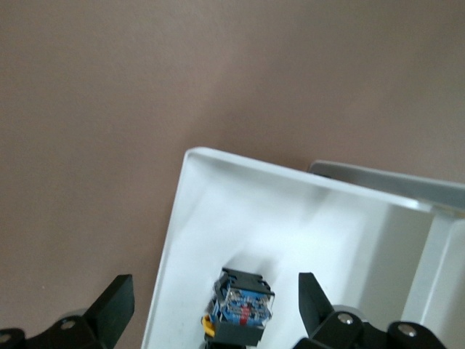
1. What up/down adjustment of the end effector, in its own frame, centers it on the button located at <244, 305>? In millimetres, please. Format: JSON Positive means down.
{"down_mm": 25}
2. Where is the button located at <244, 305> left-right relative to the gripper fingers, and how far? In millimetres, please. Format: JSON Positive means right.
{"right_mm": 17}
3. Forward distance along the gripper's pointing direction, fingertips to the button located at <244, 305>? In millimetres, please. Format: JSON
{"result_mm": 13}
